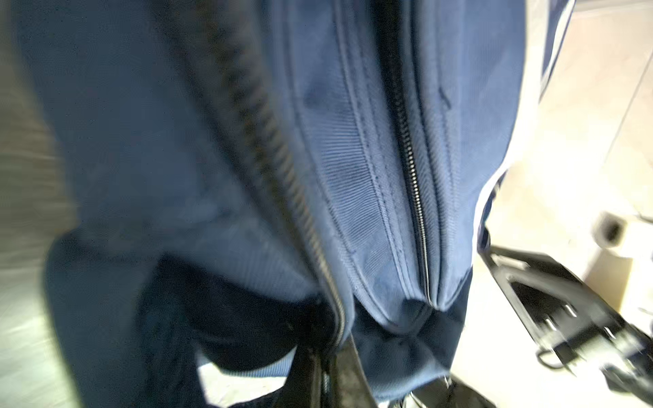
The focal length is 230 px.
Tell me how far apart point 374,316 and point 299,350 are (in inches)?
2.34

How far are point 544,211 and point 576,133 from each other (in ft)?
0.590

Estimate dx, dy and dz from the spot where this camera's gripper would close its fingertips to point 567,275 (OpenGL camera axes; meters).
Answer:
(0.227, -0.020, -0.120)

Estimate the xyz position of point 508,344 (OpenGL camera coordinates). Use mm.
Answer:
(520, -400, -651)

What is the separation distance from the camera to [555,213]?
0.561 meters

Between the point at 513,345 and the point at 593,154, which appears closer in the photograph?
the point at 593,154

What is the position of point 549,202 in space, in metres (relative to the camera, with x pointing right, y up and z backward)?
(0.554, -0.017, -0.566)

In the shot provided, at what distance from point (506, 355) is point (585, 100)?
0.651 m

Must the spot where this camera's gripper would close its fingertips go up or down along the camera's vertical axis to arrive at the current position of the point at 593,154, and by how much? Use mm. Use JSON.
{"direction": "up", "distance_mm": 136}

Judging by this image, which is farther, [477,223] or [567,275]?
[567,275]

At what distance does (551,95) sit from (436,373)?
0.689 meters

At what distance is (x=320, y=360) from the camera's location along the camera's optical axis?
2.85 inches

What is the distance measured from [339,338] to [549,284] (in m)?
0.255

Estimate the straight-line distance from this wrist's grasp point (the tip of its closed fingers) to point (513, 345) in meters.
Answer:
0.837

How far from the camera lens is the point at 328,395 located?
6.3 cm

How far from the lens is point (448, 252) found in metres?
0.123

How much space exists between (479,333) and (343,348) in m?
0.851

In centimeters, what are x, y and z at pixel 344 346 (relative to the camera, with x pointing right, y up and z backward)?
(0.6, -4.6, -7.5)

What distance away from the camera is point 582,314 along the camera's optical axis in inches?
8.03

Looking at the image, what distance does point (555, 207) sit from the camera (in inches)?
22.03

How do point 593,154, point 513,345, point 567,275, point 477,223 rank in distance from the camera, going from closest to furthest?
point 477,223
point 567,275
point 593,154
point 513,345

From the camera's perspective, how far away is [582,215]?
1.741ft

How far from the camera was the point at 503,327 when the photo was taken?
0.652 m

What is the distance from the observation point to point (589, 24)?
48.3 cm

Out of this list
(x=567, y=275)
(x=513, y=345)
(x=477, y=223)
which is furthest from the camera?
(x=513, y=345)
